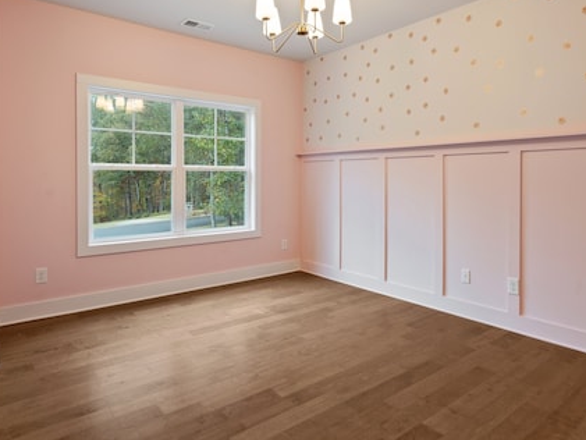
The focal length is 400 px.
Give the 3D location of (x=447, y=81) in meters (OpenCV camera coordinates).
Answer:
(1.39, -1.24, 3.44)

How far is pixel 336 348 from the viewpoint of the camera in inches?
113

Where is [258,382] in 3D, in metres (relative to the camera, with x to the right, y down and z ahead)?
(-0.20, 0.94, 2.43)

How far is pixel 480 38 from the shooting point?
10.4 ft

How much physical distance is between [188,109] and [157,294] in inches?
77.2

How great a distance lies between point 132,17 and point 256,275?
2981 millimetres

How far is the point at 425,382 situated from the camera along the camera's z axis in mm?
2390

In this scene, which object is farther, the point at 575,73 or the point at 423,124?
the point at 423,124

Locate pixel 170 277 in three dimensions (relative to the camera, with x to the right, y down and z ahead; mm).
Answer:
(-1249, 579, 4263)

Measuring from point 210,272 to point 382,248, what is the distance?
1883mm

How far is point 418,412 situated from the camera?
209cm

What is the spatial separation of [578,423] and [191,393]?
1.98m

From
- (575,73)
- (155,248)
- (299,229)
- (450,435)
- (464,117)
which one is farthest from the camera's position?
(299,229)

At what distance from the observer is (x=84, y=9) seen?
351cm

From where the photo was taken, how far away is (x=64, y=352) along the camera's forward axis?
9.43ft

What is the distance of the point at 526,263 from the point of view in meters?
3.04

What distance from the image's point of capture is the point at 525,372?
97.7 inches

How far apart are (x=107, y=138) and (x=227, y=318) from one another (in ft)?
6.71

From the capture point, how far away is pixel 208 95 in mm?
4325

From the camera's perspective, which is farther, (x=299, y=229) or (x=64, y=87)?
(x=299, y=229)

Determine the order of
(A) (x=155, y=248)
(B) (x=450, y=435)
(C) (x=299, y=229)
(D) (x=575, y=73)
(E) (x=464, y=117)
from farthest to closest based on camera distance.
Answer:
(C) (x=299, y=229)
(A) (x=155, y=248)
(E) (x=464, y=117)
(D) (x=575, y=73)
(B) (x=450, y=435)

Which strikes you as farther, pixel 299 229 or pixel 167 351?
pixel 299 229

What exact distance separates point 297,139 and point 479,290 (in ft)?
9.28
